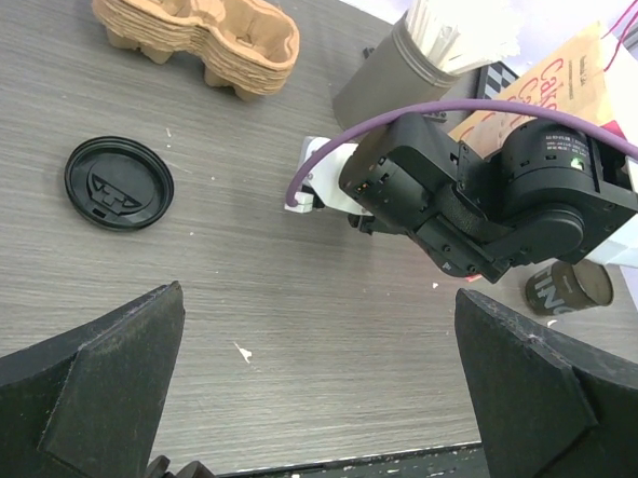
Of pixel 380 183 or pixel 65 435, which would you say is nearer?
pixel 65 435

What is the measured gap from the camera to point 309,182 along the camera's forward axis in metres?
0.40

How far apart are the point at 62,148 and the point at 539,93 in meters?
0.51

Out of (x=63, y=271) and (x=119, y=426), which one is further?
(x=63, y=271)

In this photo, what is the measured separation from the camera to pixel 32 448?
2.90 inches

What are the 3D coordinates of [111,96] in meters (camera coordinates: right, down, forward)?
(-0.214, -0.147, 0.484)

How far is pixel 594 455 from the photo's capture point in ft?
0.24

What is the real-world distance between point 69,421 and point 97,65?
1.633 ft

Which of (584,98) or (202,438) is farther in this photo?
(584,98)

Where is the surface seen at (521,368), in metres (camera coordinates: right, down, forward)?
(0.044, 0.028, 0.099)

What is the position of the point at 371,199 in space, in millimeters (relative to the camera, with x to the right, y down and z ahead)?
(35, -26, 305)

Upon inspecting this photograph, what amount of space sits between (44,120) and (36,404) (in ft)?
1.45

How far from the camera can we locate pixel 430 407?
51.3cm

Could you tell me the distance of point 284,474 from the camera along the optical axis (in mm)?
403

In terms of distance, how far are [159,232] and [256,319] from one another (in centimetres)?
12.5

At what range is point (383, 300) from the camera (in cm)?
54.8

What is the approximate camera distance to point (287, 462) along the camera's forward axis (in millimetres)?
408

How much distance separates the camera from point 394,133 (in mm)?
288

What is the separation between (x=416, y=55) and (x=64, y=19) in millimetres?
385

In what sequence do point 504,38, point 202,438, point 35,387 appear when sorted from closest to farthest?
point 35,387, point 202,438, point 504,38

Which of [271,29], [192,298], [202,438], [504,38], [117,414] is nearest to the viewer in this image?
[117,414]

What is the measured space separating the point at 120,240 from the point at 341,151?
215 mm

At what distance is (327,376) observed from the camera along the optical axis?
1.531 ft
